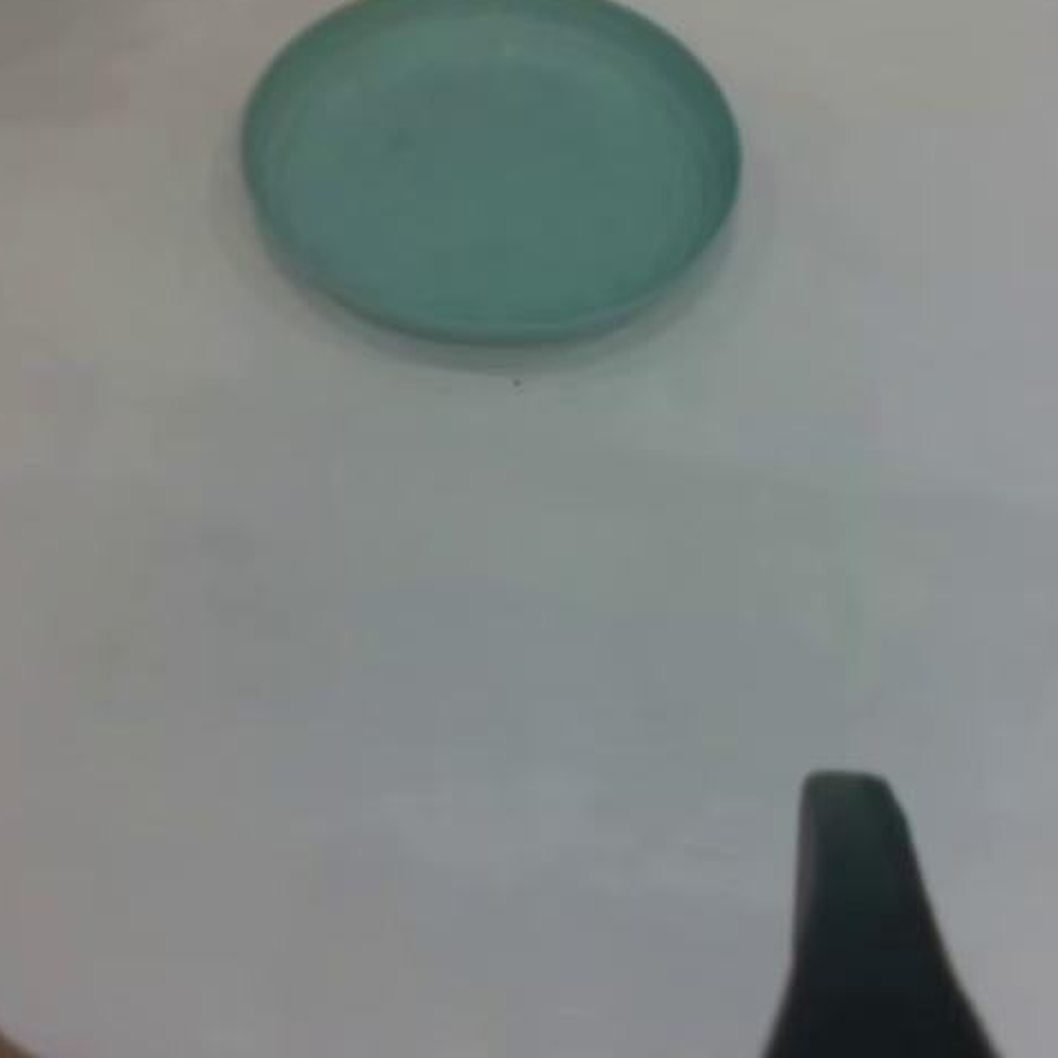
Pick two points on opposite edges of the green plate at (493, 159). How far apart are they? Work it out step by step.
Actual size ≈ 20.3 cm
Edges: (244, 165), (739, 165)
Size in pixels = 739 - 244 = 495 px
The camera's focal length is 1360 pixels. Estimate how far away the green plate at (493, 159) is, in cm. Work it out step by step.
Distance = focal length · actual size / size in pixels = 1360 · 20.3 / 495 = 55.8 cm
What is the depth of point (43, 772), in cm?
43.7
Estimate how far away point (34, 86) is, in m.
0.59
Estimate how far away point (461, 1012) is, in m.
0.41
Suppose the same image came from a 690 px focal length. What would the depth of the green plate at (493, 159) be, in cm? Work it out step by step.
Distance = focal length · actual size / size in pixels = 690 · 20.3 / 495 = 28.3 cm
